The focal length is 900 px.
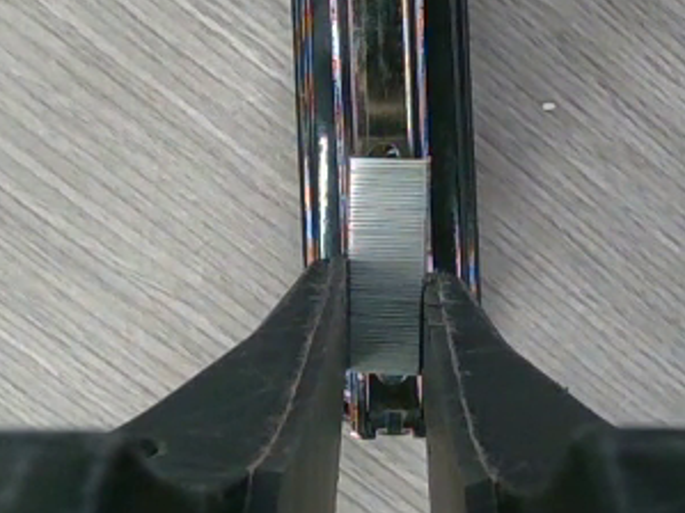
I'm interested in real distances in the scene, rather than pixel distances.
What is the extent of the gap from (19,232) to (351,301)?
3.34 inches

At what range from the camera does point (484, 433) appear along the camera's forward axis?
81mm

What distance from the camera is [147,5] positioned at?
0.585 ft

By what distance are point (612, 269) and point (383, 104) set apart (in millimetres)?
71

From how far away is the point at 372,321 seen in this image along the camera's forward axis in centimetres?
14.6

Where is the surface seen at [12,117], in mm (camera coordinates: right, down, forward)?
(-67, -29, 186)

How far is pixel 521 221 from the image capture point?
0.608 feet

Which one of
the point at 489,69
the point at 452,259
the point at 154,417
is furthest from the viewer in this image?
the point at 489,69

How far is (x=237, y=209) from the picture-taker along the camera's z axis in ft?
0.618

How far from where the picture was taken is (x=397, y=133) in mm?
144

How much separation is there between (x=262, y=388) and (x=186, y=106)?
101 mm

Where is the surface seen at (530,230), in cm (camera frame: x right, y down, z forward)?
(3.9, -0.6, 18.6)

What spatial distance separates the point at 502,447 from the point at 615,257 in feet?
0.391

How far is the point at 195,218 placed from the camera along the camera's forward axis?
0.189m

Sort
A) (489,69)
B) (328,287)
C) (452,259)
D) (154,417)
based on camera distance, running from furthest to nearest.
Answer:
(489,69), (452,259), (328,287), (154,417)

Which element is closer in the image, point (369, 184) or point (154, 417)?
point (154, 417)

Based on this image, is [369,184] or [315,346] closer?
[315,346]

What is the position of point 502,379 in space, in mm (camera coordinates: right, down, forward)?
(17, 13, 96)

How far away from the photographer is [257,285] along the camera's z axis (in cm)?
19.3

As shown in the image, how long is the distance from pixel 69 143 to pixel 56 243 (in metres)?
0.022

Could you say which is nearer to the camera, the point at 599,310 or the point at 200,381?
the point at 200,381

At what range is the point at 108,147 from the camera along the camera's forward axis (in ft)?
0.612

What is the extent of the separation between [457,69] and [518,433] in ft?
0.276
